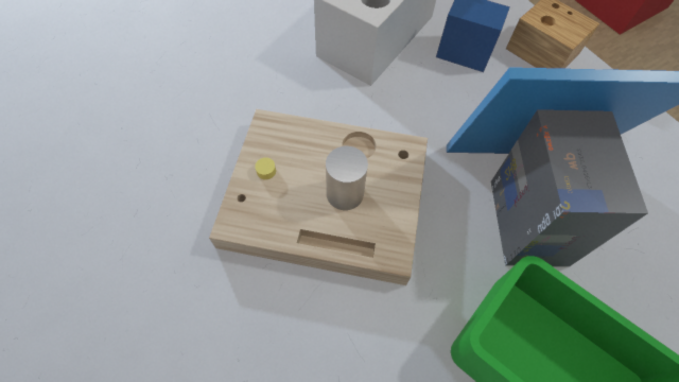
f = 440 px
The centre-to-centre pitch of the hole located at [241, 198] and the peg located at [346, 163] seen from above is 8.6 cm.
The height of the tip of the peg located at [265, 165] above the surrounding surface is 0.9 cm.
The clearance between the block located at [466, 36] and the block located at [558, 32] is 1.6 cm.
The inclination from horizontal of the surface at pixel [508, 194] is 90 deg.
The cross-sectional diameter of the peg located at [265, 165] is 1.7 cm.
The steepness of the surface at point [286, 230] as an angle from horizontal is 0 deg.
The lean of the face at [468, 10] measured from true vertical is 90 deg.
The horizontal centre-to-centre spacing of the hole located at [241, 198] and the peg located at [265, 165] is 3.2 cm.
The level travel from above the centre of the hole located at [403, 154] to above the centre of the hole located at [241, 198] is 14.5 cm.
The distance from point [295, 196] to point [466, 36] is 24.0 cm.
